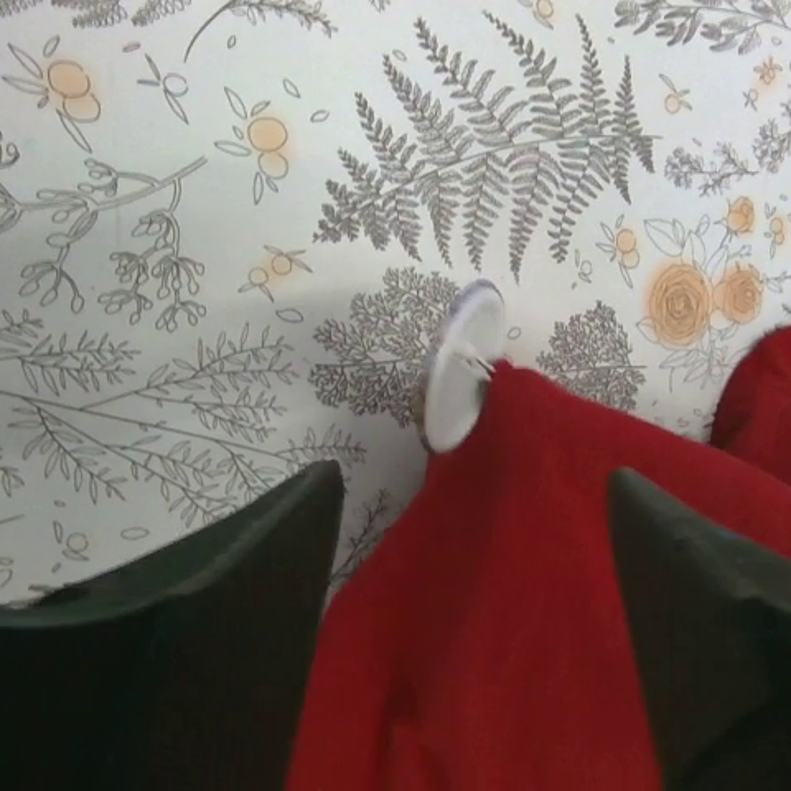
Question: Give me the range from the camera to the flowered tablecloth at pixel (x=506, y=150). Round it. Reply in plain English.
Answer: I'd estimate 0.26 m.

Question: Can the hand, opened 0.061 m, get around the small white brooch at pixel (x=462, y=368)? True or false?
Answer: true

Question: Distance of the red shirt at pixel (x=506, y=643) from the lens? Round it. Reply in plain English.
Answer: Looks like 0.24 m.

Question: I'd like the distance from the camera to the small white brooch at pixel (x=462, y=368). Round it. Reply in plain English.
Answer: Its depth is about 0.25 m.

